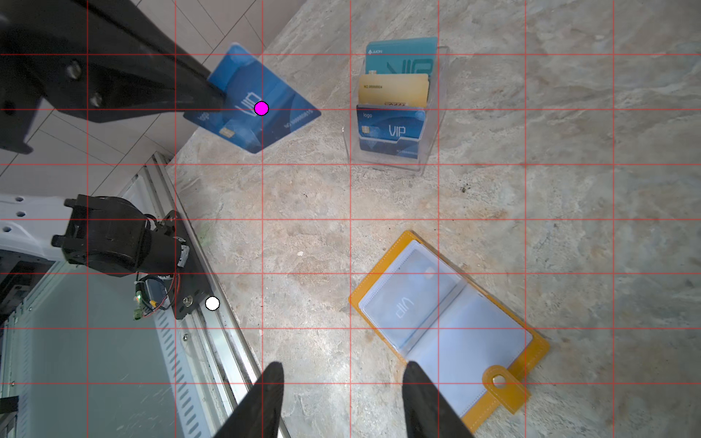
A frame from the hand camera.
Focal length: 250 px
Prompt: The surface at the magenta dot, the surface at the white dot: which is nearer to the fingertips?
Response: The surface at the magenta dot

